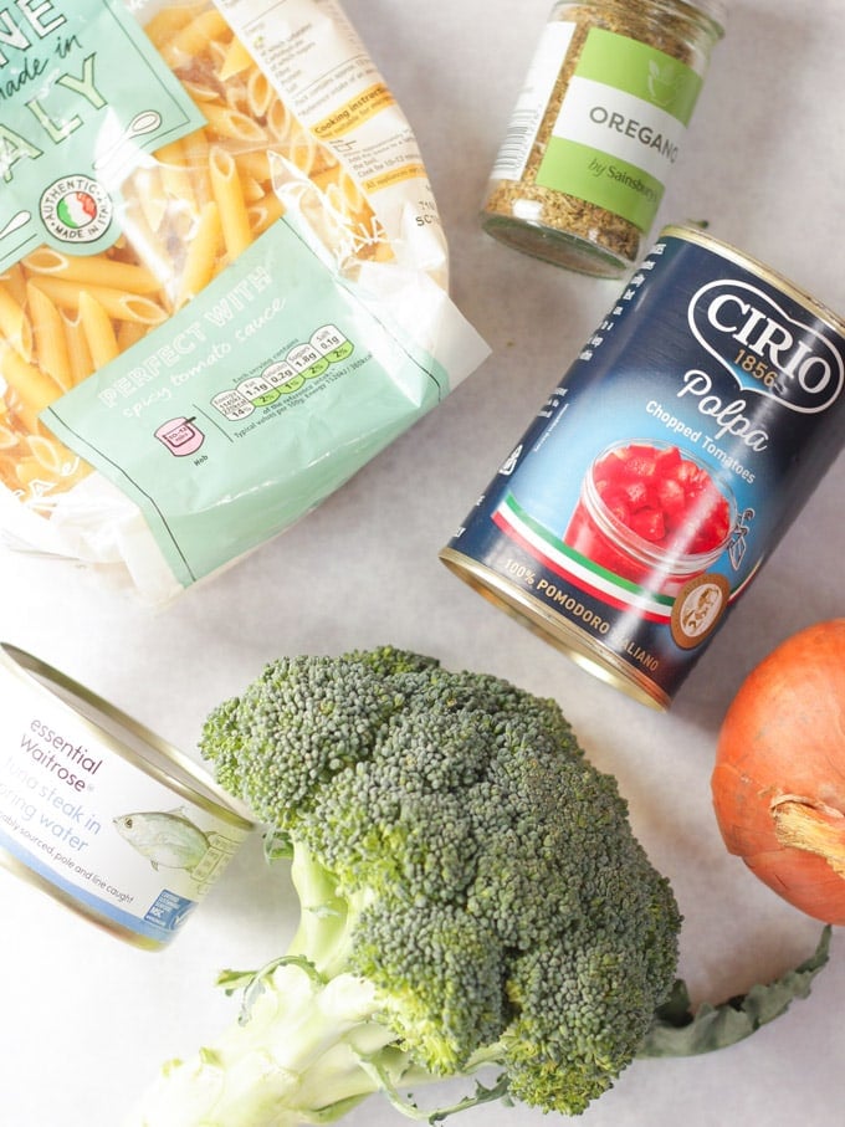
What's the z-distance of the penne pasta at <92, 270> from the camera? No need to be exact.
Maybe 18 in.
Determine whether the green label on pasta bag at <246, 403> is positioned at a distance of less than 11 in from the camera. Return a boolean.
false
How far from the camera would you say the broccoli leaf is? No need to be exact.
It's 19 in away.
Estimate how far from the lens the green jar label at <619, 126> is. No need to be exact.
18 in.
what depth is the point at <352, 123> at
No need to be exact.
18 in.
Say whether the point at <792, 234> is located less than 10 in from the camera that shot this. Return a boolean.
false
I'd like to know the distance between the green jar label at <619, 126> and the green label on pasta bag at <246, 403>. No need to be exact.
Around 5 in, point to point.
